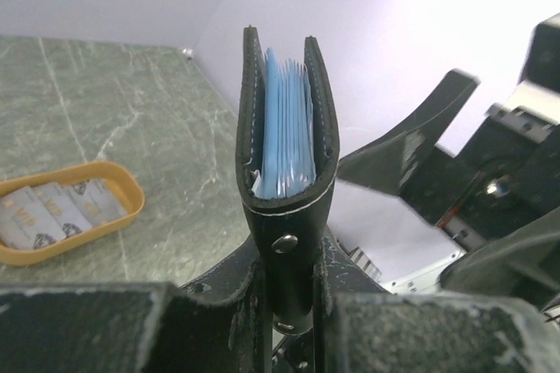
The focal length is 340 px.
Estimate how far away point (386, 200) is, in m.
0.830
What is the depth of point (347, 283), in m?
0.080
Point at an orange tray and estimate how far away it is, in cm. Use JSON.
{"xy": [108, 171], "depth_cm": 52.7}
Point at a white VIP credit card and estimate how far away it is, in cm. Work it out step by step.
Location: (59, 205)
Opposite edges: (45, 184), (81, 232)
Size in the image = √((81 - 45)² + (232 - 184)²) = 60 px
Physical size ≈ 8.3 cm
Depth = focal length × physical size / size in the image = 340 × 8.3 / 60 = 47.0 cm
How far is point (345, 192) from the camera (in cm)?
87.4
